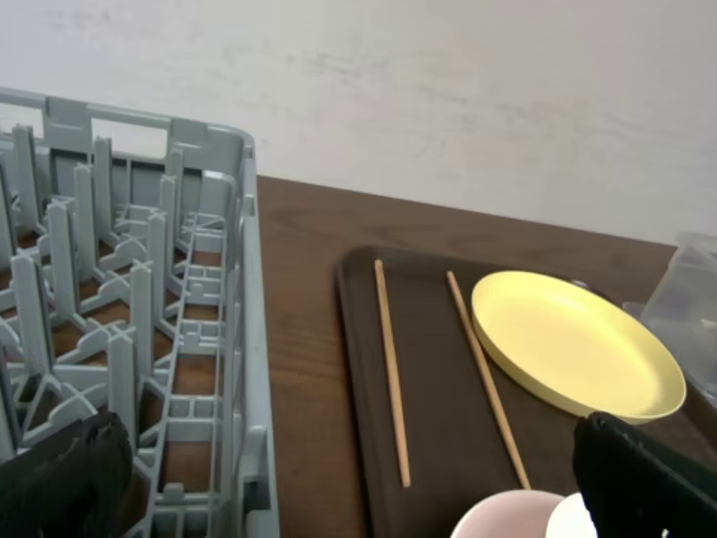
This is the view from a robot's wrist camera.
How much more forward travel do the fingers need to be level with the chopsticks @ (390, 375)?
About 8.2in.
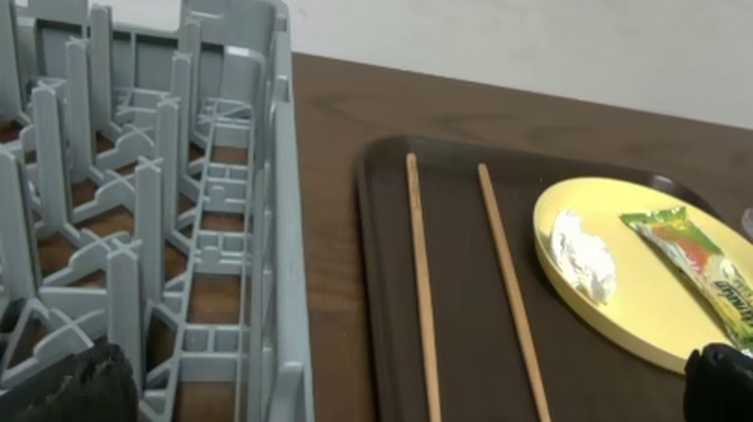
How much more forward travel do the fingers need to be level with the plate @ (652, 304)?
About 9.3in.
